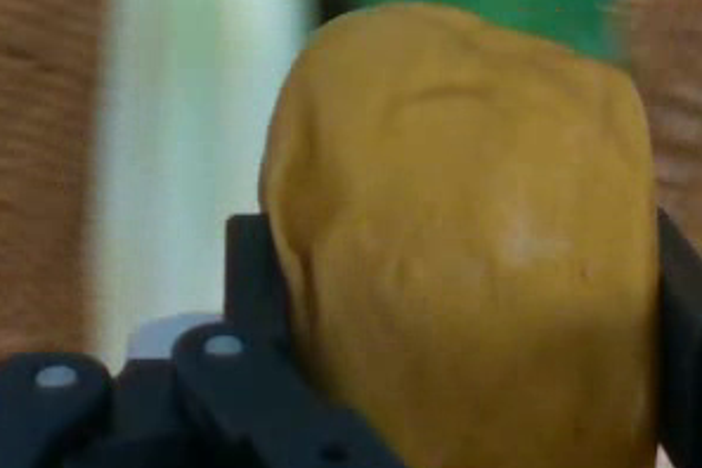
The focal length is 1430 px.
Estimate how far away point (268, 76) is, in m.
0.342
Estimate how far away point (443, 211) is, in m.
0.160
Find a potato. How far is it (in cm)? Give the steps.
Location: (459, 183)
Edges: (280, 255), (655, 255)
Span in the image = 655 - 280 = 375 px
True span ≈ 4.3 cm
Depth = focal length × true span / span in the image = 1430 × 4.3 / 375 = 16.4 cm
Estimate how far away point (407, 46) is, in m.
0.179
